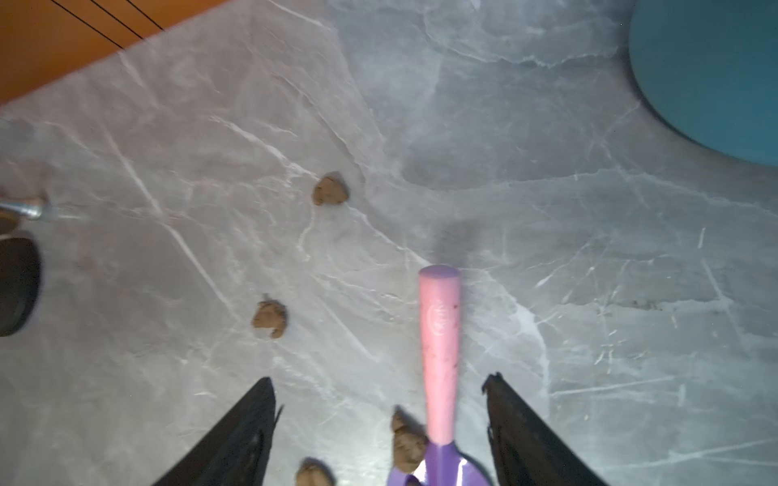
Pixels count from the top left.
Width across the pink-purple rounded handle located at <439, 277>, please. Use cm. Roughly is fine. ~2 cm
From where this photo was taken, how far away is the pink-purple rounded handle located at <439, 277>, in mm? ~159 mm
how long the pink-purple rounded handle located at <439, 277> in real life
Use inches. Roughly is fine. ~4 in
